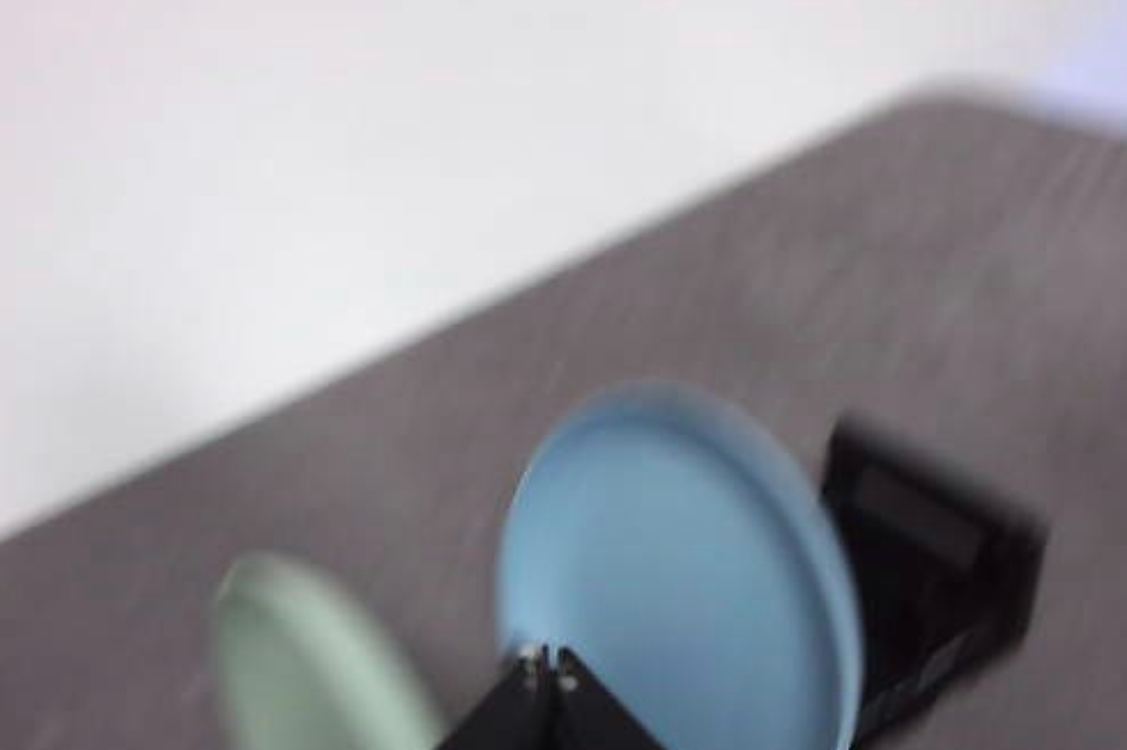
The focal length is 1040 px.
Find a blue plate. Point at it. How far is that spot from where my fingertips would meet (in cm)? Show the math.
Where the fingertips would meet: at (548, 683), depth: about 13.3 cm
Blue plate: at (672, 550), depth: about 46.9 cm
Forward = object depth - fingertip depth = 46.9 - 13.3 = 33.6 cm
Right of the fingertips: about 5.6 cm
Down from the fingertips: about 0.8 cm
Total distance = sqrt(forward^2 + right^2 + down^2) = sqrt(33.6^2 + 5.6^2 + 0.8^2) = 34.1 cm
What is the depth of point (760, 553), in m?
0.443
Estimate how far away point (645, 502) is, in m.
0.475
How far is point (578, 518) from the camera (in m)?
0.488
